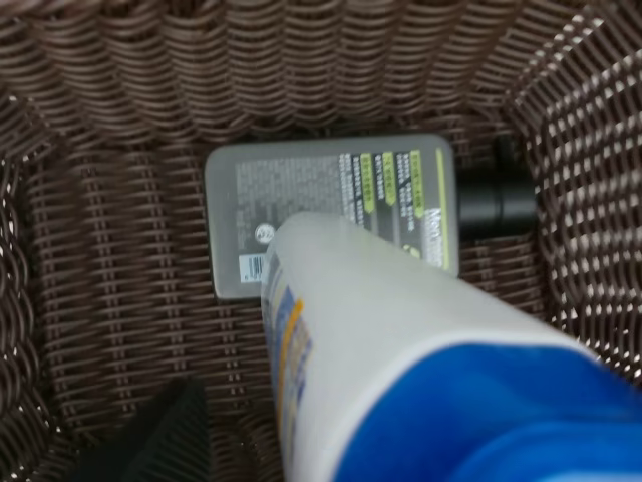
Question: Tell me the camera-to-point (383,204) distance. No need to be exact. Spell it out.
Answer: twenty-two centimetres

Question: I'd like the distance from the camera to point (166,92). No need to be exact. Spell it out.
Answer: twenty-five centimetres

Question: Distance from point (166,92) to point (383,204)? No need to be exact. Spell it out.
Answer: ten centimetres

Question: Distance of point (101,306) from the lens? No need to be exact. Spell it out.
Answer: twenty-seven centimetres

